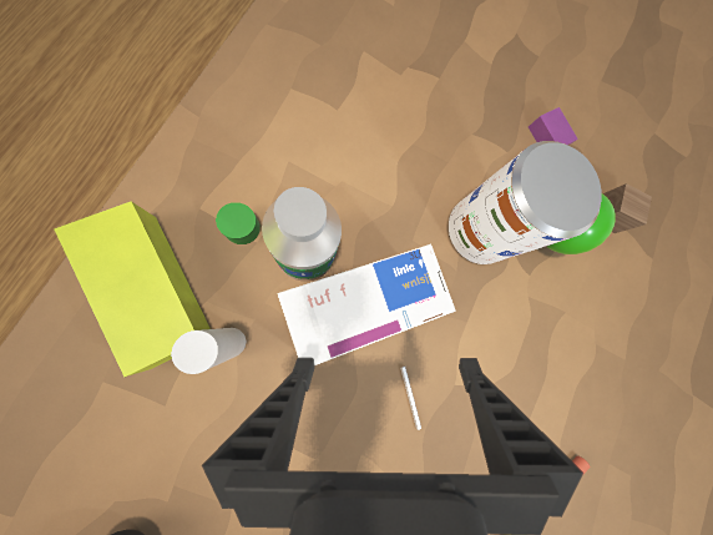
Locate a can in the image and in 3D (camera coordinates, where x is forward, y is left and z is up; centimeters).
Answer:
(527, 205), at (19.9, -11.8, 4.2)

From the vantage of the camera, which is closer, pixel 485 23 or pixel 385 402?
pixel 385 402

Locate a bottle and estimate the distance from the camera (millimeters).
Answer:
[302, 227], 175 millimeters

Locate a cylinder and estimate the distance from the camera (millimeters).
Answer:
[207,348], 186 millimeters

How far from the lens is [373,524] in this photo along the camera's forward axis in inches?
2.86

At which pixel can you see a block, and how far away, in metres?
[132, 284], 0.227 metres

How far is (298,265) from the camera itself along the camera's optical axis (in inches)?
8.00

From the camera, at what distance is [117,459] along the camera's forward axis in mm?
236

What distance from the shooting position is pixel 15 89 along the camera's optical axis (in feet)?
3.849

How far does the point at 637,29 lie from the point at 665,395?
480 millimetres

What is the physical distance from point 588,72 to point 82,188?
149.0 centimetres

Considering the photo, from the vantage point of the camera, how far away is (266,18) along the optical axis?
32.2cm

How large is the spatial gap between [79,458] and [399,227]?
0.323 meters

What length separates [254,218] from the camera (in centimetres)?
26.2

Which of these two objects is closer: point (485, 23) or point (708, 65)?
point (485, 23)

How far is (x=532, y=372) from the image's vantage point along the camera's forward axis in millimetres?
293

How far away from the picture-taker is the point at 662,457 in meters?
0.296

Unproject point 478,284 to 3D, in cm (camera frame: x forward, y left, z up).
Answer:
(30.2, -12.8, -1.9)

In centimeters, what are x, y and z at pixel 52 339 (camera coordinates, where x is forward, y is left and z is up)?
(24.5, 23.7, -5.8)

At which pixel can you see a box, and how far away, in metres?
[365,304], 0.211 metres

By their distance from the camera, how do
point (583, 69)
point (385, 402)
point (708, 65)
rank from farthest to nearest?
point (708, 65), point (583, 69), point (385, 402)

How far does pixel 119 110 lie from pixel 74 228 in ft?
4.354
